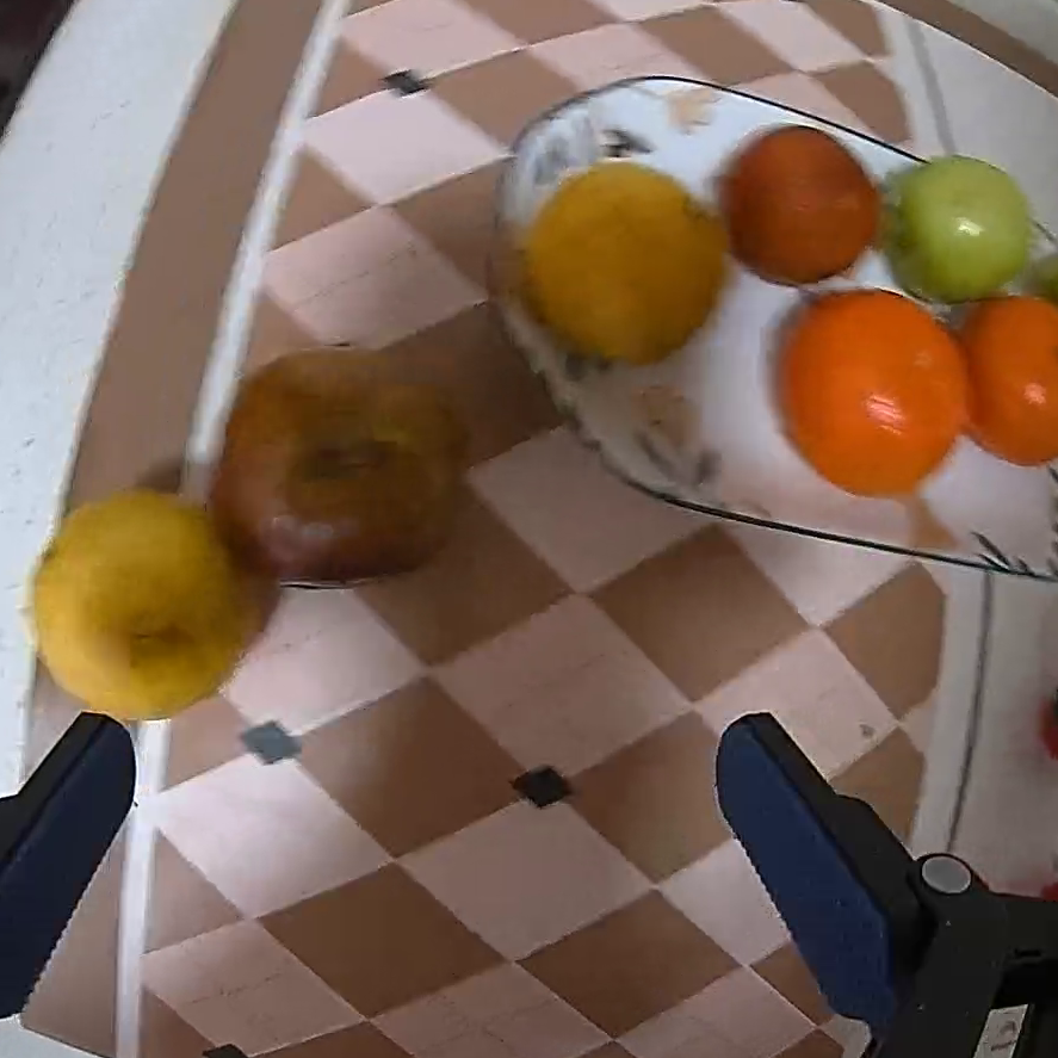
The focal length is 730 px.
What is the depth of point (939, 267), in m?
0.198
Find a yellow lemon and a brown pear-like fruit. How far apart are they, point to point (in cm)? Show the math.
Yellow lemon: at (625, 265), depth ≈ 17.2 cm
Brown pear-like fruit: at (340, 464), depth ≈ 17.0 cm
Offset in the image plane ≈ 8.7 cm
Depth offset = 17.2 - 17.0 = 0.2 cm
Total distance = √(offset in the image plane² + depth offset²) = √(8.7² + 0.2²) = 8.7 cm
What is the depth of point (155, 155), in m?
0.247
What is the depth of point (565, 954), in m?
0.203
